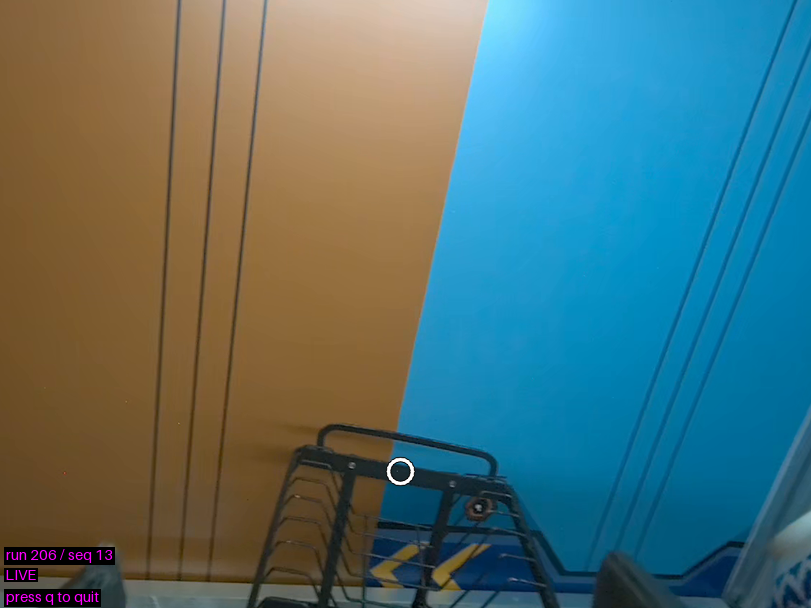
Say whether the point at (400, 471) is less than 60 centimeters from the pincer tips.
yes

